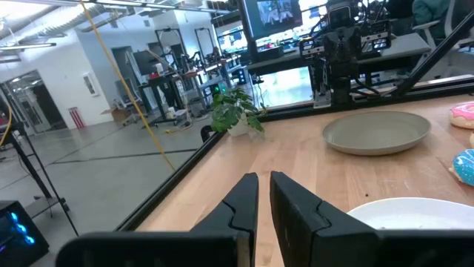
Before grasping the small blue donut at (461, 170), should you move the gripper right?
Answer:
yes
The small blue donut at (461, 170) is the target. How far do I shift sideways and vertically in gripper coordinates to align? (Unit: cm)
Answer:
right: 28.8 centimetres, down: 9.6 centimetres
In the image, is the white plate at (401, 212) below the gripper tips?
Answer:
yes
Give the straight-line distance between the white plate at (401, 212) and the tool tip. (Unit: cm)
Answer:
about 27.6 centimetres
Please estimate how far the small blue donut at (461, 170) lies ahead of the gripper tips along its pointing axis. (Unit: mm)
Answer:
about 188 millimetres
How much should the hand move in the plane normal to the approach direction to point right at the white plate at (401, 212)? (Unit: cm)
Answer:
right: 19.0 centimetres, down: 13.4 centimetres
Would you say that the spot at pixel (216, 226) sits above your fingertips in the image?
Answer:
no
